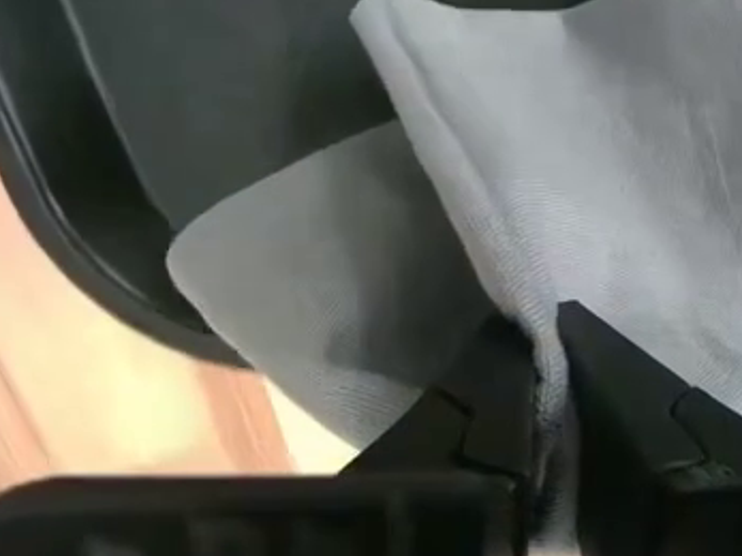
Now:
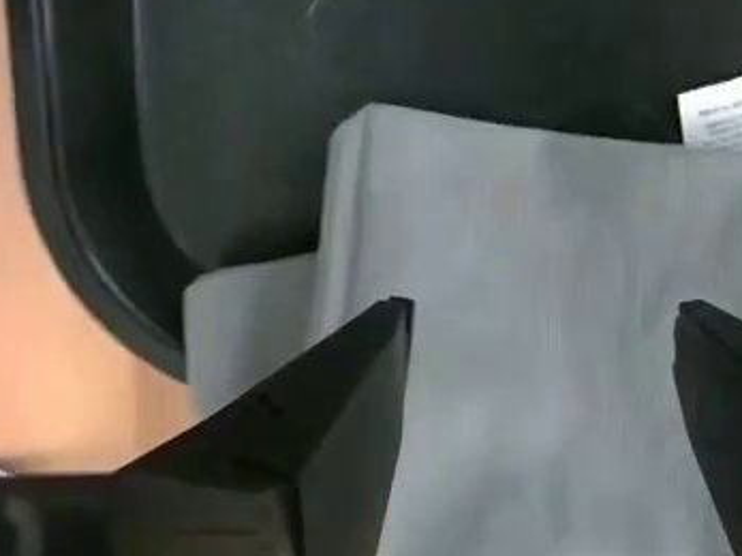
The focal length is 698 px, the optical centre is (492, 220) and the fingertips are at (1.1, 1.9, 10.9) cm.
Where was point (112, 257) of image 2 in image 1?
[126, 263]
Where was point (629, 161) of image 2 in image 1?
out of view
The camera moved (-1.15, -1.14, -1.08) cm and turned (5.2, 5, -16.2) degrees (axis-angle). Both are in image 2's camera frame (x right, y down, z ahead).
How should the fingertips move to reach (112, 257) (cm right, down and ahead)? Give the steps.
Same point in image 1: (126, 263)
Lens distortion: small
With the camera's turn undone = (126, 263) rotated by (-5.2, -5, 16.2) degrees = (37, 211)
Disparity in x = 37 - 112 = -75 px
Pixels from centre = 37 - 492 = -455 px
Depth = (focal length · move right - pixels from centre · move ahead) / disparity = (698 · (-1.15) - (-455) · (-1.08)) / (-75) = (-802.7 - 491.4) / (-75) = -1294.1 / (-75) = 17.3 cm
Right of the camera = (x - centre x) · depth / focal length = (112 - 492) · 17.3 / 698 = -9.4 cm
Down from the camera = (y - centre y) · depth / focal length = (257 - 220) · 17.3 / 698 = 0.9 cm
Offset = (right, down, depth) - fingertips = (-9.4, 0.9, 17.3) - (1.1, 1.9, 10.9) = (-10.5, -1.0, 6.4) cm
Would closing now pinch that exact spot? no
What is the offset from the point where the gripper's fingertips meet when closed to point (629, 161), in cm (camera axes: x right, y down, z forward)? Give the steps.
Same point in image 1: out of view, so can't triangulate
Depth ≈ 18.9 cm
Right of the camera = (x - centre x) · depth / focal length = (629 - 492) · 18.9 / 698 = 3.7 cm
Down from the camera = (y - centre y) · depth / focal length = (161 - 220) · 18.9 / 698 = -1.6 cm
Offset = (right, down, depth) - fingertips = (3.7, -1.6, 18.9) - (1.1, 1.9, 10.9) = (2.6, -3.5, 8.0) cm
Would closing now pinch that exact spot? no
